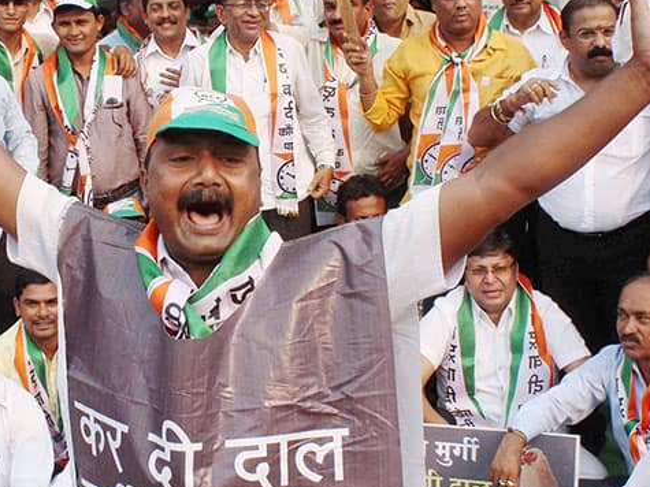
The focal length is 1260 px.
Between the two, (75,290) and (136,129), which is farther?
(136,129)

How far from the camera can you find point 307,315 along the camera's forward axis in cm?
202

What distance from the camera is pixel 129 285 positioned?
6.81ft

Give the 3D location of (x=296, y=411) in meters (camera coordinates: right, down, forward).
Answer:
(-0.05, 0.26, 1.99)

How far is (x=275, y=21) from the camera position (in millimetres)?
7400

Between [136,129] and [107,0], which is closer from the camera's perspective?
[136,129]

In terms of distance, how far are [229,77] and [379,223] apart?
160 inches

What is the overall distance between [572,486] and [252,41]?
2707mm

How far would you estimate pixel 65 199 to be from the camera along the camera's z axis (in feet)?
7.40

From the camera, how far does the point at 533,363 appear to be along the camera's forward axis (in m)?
5.26

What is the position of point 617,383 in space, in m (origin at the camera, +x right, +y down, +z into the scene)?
(1.08, 0.52, 4.79)

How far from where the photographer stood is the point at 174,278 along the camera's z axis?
6.84 ft

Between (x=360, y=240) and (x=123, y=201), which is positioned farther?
(x=123, y=201)

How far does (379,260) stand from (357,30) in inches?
181

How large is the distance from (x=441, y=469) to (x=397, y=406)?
8.94ft

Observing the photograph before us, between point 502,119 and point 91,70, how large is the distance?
222 centimetres

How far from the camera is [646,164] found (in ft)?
18.0

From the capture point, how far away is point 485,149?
18.1 ft

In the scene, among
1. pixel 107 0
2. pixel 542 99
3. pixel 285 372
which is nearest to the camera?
pixel 285 372

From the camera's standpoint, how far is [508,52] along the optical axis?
5.86 m

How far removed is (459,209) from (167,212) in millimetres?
488

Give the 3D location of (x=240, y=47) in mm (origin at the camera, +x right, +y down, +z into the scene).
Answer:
(-417, -964, 6155)

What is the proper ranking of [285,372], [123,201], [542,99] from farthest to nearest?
[123,201] > [542,99] > [285,372]
